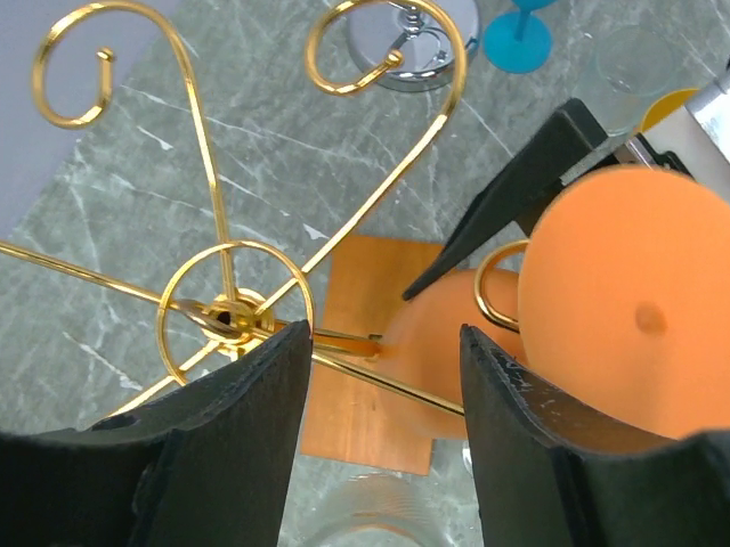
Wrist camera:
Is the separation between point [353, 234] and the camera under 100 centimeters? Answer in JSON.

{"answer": true}

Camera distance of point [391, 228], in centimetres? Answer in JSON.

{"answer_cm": 50.5}

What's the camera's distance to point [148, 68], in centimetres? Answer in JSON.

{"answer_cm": 57.3}

